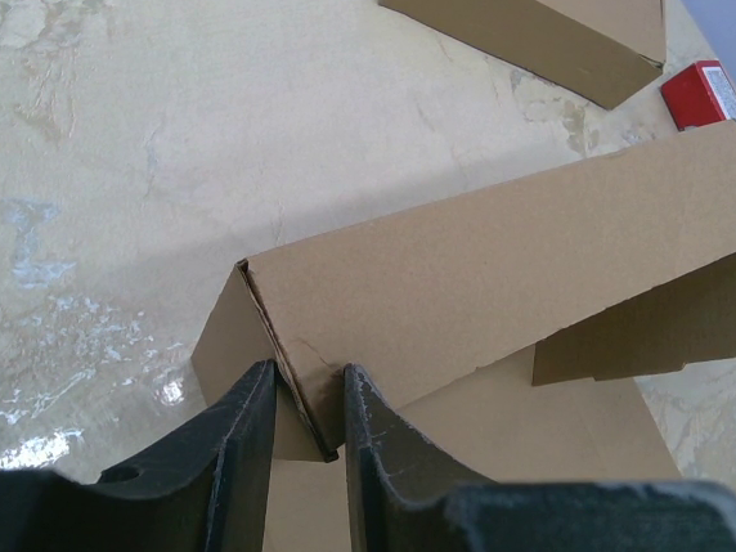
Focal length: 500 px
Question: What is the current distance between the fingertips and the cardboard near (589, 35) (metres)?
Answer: I'd put it at 0.439 m.

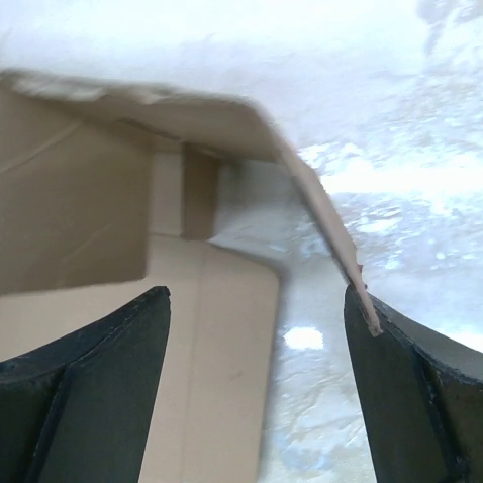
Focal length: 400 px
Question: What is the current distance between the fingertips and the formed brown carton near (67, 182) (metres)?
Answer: I'd put it at 0.074 m.

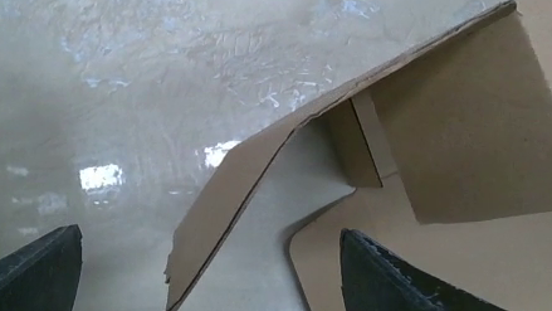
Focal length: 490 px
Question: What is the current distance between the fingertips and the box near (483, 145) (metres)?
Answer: I'd put it at 0.087 m.

